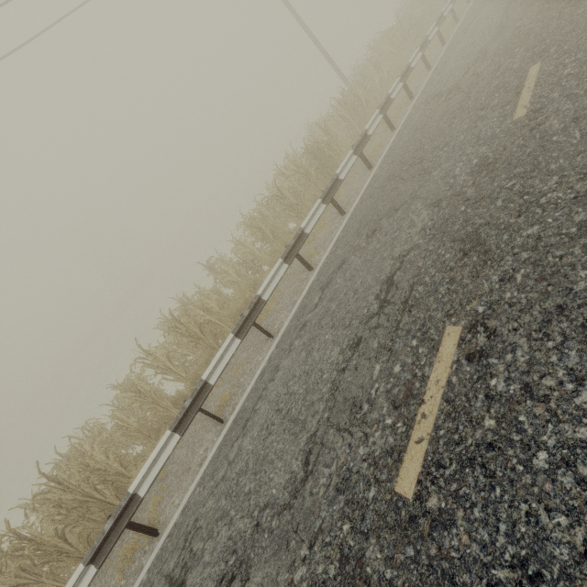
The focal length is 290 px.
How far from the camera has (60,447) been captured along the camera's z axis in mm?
19828

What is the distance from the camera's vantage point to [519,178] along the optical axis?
3.96 metres

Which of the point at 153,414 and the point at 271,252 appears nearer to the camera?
the point at 153,414

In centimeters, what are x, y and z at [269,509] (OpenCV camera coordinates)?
(-29, 257, 349)

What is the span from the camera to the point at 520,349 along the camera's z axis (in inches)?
104

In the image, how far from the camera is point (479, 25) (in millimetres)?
9609

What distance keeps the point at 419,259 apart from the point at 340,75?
59.2ft

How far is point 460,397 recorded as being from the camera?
2.73 m

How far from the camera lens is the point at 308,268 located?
24.3 feet

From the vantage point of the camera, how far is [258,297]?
619cm

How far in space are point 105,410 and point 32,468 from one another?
11874 millimetres

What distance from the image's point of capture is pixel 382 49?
1349 cm

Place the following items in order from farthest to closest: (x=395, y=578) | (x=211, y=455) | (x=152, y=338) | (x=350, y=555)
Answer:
1. (x=152, y=338)
2. (x=211, y=455)
3. (x=350, y=555)
4. (x=395, y=578)

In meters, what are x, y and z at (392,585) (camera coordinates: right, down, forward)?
(0.75, 2.22, 2.23)

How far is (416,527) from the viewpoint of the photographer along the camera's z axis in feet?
7.71

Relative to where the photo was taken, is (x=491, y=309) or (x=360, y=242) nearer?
(x=491, y=309)

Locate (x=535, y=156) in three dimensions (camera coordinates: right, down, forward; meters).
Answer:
(3.30, -1.87, 4.01)

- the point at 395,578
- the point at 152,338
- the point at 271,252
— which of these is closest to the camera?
the point at 395,578

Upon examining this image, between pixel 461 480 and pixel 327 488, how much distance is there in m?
1.37

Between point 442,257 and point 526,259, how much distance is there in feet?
3.32

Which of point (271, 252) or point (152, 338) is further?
point (152, 338)

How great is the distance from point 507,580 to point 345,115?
13.1 m
